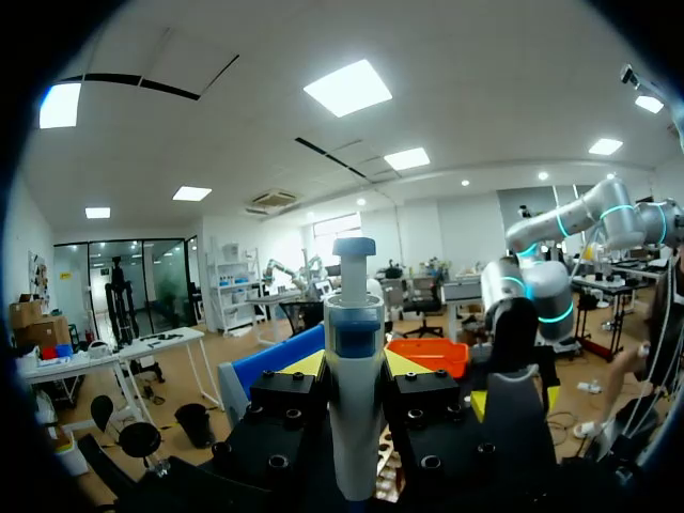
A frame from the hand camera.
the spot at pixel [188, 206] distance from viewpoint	3.481 metres
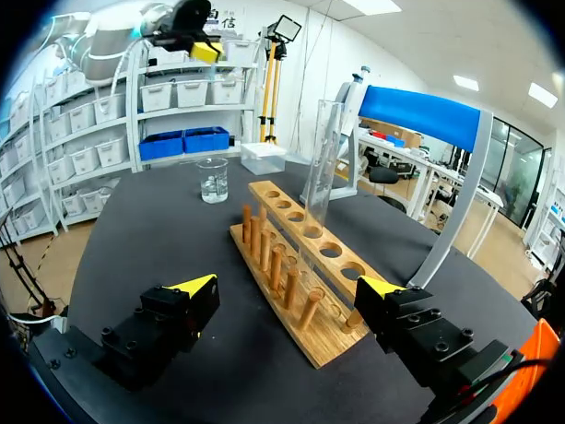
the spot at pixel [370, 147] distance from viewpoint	3.035 metres
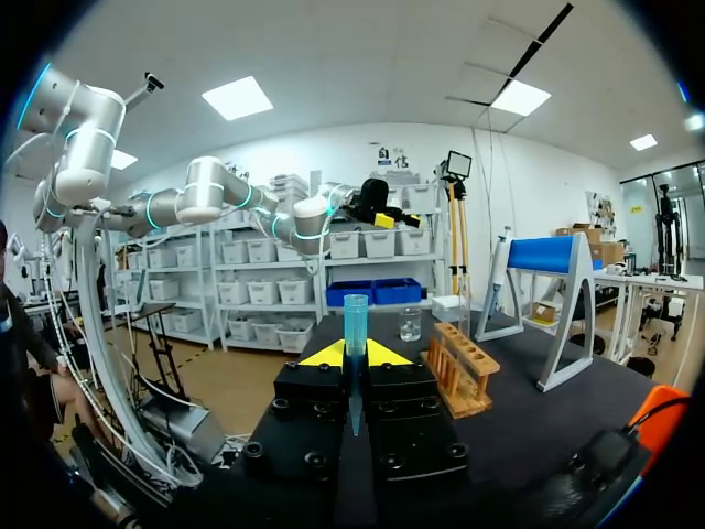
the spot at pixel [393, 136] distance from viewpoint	2.584 metres
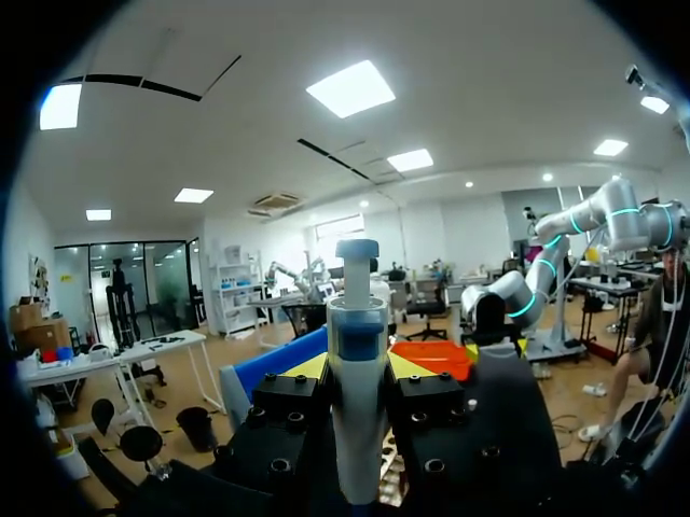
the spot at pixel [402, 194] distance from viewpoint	4.573 metres
